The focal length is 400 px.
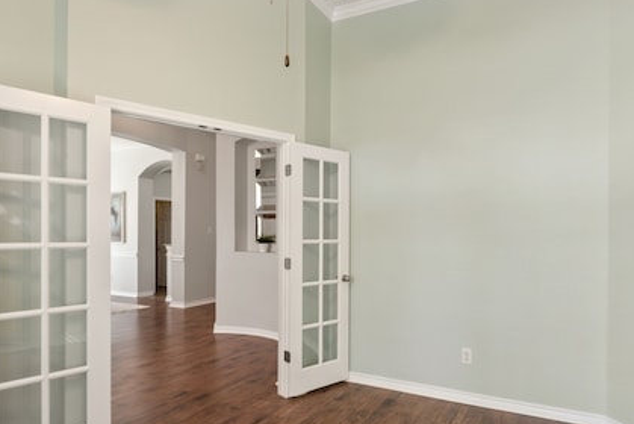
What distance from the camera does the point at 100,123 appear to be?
2643 millimetres

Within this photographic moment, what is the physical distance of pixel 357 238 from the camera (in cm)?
380

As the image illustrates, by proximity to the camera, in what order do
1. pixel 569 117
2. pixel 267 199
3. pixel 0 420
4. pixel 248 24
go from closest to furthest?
pixel 0 420
pixel 569 117
pixel 248 24
pixel 267 199

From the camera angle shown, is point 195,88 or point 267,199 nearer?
point 195,88

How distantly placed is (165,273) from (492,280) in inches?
350

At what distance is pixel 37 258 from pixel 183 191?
5.54 m

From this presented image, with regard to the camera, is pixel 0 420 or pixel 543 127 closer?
pixel 0 420

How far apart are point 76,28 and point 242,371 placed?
315 cm

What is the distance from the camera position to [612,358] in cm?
249

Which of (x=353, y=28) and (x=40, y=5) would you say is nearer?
(x=40, y=5)

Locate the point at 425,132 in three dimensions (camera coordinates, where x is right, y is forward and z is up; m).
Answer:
(0.98, 3.46, 0.69)

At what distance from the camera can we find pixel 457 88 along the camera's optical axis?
3316 millimetres

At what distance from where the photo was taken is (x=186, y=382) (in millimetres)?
3881

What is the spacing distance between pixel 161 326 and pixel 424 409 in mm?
4601

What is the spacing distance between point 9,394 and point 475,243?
315cm

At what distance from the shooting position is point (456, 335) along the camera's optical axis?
10.4 feet

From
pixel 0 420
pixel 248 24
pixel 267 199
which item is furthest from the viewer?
pixel 267 199

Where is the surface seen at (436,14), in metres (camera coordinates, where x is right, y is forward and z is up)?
(1.06, 3.48, 1.70)

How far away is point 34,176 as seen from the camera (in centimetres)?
246

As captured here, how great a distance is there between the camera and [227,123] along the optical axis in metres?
3.22

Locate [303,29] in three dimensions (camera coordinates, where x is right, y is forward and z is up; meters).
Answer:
(-0.09, 3.74, 1.61)

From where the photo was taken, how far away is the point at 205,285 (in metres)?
8.22

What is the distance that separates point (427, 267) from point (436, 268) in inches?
3.3
